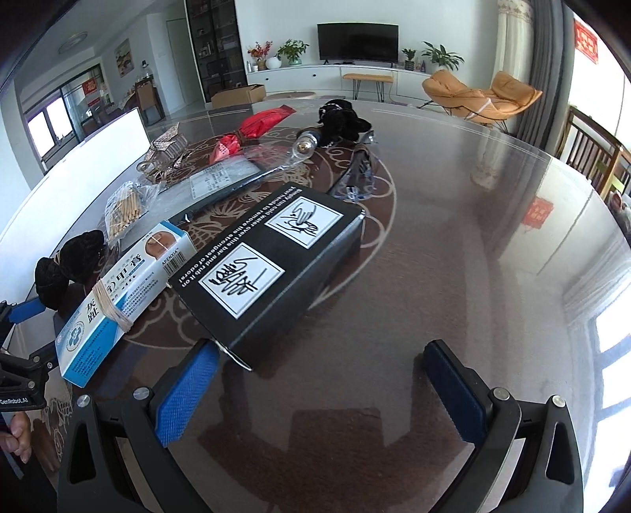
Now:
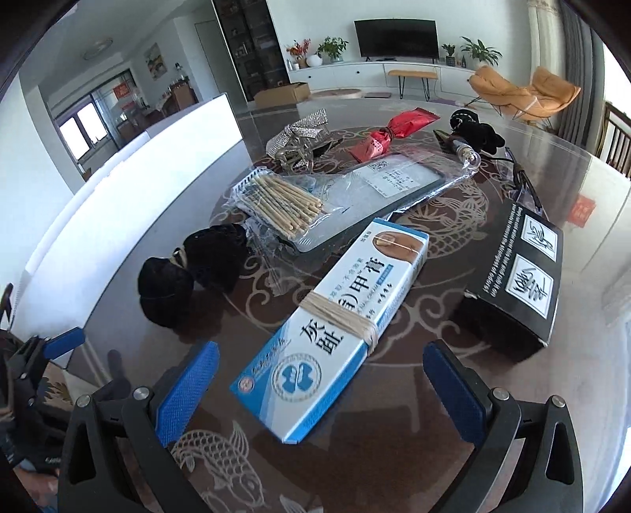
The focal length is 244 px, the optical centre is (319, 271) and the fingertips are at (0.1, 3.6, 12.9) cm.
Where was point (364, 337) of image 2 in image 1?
[105, 313]
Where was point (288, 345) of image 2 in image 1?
[79, 315]
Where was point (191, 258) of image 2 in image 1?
[61, 258]
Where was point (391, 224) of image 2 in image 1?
[168, 224]
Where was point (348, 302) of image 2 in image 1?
[110, 288]
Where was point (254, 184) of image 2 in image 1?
[115, 196]
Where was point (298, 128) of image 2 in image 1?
[158, 143]
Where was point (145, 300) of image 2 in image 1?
[38, 288]
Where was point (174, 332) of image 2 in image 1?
[58, 314]
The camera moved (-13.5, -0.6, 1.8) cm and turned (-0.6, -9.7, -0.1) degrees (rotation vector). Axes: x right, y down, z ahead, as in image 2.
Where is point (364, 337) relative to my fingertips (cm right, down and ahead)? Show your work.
Same point in image 1: (105, 313)
Lens distortion: too large to triangulate
Depth ≈ 11.0 cm
Right of the camera = (x - centre x) × depth / focal length = (364 - 319) × 11.0 / 244 = 2.0 cm
Down from the camera = (y - centre y) × depth / focal length = (337 - 271) × 11.0 / 244 = 3.0 cm
Offset = (right, down, depth) - fingertips = (2.0, 3.0, 11.0) - (0.1, 3.6, 12.9) = (1.9, -0.6, -1.9) cm
Between the fingers? maybe
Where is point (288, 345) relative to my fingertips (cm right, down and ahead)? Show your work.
Same point in image 1: (79, 315)
Lens distortion: too large to triangulate
Depth ≈ 11.5 cm
Right of the camera = (x - centre x) × depth / focal length = (288 - 319) × 11.5 / 244 = -1.5 cm
Down from the camera = (y - centre y) × depth / focal length = (345 - 271) × 11.5 / 244 = 3.5 cm
Offset = (right, down, depth) - fingertips = (-1.5, 3.5, 11.5) - (0.1, 3.6, 12.9) = (-1.6, -0.1, -1.4) cm
Between the fingers? yes
